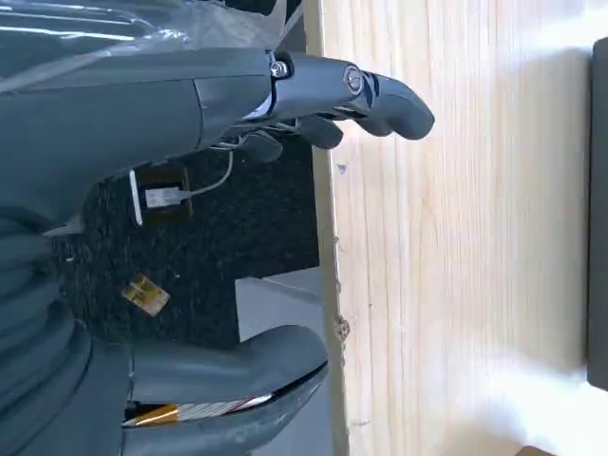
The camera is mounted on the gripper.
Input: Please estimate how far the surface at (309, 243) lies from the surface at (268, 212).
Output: Around 14.9 cm.
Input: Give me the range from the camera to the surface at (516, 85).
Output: 31.6 cm from the camera.
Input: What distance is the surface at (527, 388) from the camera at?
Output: About 34.4 cm from the camera.
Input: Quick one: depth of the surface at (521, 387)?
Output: 33.8 cm, roughly.
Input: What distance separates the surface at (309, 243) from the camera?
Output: The depth is 109.2 cm.
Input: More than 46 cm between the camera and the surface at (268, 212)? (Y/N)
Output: Y
